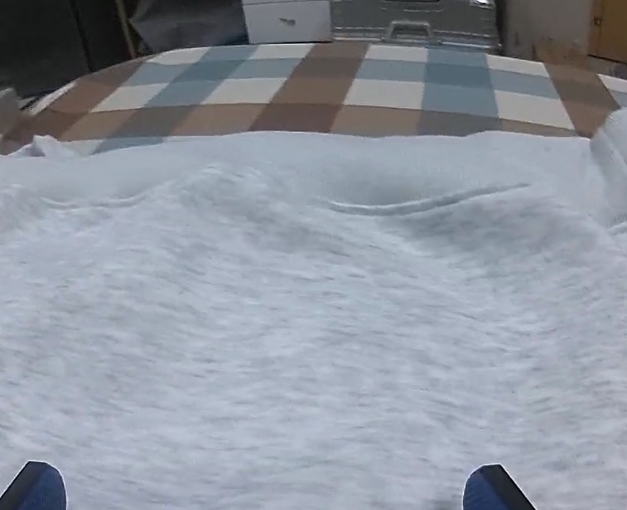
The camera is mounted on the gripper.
the depth at the point at (406,492)? (Unit: inches) Reply in plain English.
Answer:
4.8 in.
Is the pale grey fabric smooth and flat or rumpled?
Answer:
It is spread out but a little rumpled, with some soft creases.
what is distance between the pale grey sweatshirt at (253,347) and the silver suitcase at (419,15)
(Unit: inches) Reply in plain English.
Answer:
I get 51.8 in.
What's nearer the camera in this picture, the point at (225,478) or the pale grey sweatshirt at (253,347)? Reply in plain English.
Answer:
It looks like the point at (225,478) is nearer.
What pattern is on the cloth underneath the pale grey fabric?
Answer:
Checks
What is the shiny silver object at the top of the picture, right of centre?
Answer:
A metal case
Compare the depth of the silver suitcase at (419,15) and the checked bedsheet at (336,81). Which is farther? Reply in plain English.
Answer:
The silver suitcase is further.
